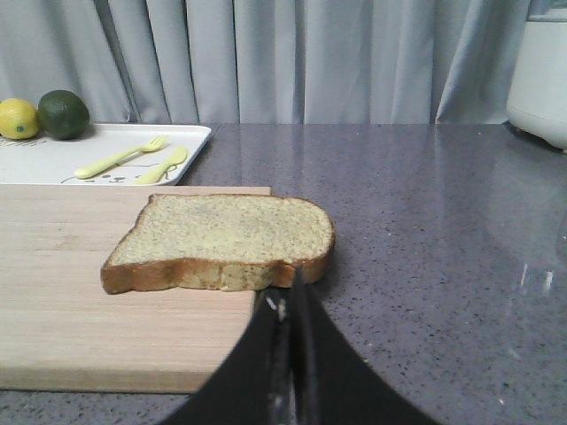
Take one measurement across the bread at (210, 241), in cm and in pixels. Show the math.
Real size ≈ 14.3 cm
Edge pixels: (118, 244), (334, 239)
Size in pixels = √((334 - 118)² + (244 - 239)²) = 216 px
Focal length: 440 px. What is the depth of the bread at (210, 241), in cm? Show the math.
Depth = focal length · real size / size in pixels = 440 · 14.3 / 216 = 29.1 cm
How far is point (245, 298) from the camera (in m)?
0.26
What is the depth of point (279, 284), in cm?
27.3
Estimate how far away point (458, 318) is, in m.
0.27
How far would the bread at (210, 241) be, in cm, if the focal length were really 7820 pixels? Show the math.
Depth = focal length · real size / size in pixels = 7820 · 14.3 / 216 = 517.7 cm
